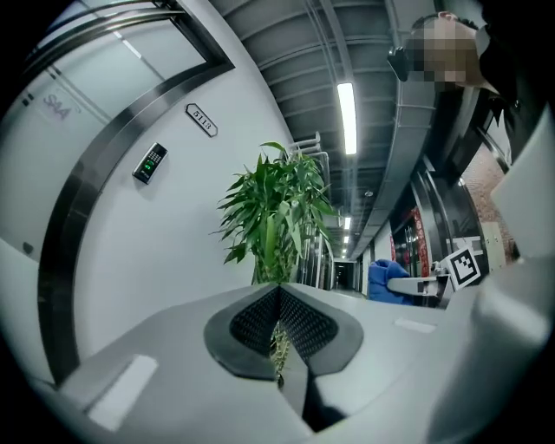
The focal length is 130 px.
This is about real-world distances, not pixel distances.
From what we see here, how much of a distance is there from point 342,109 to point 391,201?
2.814 metres

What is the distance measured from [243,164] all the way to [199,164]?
1.369 ft

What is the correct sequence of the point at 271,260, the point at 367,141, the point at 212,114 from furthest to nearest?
the point at 367,141 → the point at 212,114 → the point at 271,260

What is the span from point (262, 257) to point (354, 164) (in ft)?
9.394

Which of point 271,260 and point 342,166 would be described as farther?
point 342,166

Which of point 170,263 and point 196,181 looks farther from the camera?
point 196,181

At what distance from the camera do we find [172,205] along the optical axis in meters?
0.539

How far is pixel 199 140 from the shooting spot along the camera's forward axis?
658 millimetres

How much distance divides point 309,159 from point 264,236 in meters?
0.541

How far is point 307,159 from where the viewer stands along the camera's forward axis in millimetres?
715

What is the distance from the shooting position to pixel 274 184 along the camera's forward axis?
0.624m

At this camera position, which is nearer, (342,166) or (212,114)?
(212,114)

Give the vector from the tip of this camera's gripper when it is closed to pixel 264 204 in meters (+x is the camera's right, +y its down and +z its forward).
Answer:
(-0.069, -0.128, 0.519)

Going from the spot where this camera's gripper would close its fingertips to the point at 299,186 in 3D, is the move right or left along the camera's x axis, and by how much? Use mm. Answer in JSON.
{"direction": "right", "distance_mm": 108}

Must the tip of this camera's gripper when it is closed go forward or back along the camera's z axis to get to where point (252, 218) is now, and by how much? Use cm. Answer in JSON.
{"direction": "forward", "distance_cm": 41.5}

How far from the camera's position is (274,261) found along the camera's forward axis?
1.980 ft

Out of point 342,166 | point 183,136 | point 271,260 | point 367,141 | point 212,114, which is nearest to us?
point 271,260

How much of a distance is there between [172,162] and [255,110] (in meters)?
1.137

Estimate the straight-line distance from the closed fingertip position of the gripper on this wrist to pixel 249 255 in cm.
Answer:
100.7

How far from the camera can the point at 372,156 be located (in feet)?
7.016

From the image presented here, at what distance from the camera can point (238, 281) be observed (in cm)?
91.6

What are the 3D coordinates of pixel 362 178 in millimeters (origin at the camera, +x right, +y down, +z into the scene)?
(2023, -982, 2698)

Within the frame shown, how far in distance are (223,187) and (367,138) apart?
8.457 feet

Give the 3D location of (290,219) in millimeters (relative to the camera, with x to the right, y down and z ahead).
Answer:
(50, 1, 449)

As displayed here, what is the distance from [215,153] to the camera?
2.519 ft

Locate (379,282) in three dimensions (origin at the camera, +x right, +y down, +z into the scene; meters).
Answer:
(0.210, 0.128, 0.211)

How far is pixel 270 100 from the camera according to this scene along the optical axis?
150.0 centimetres
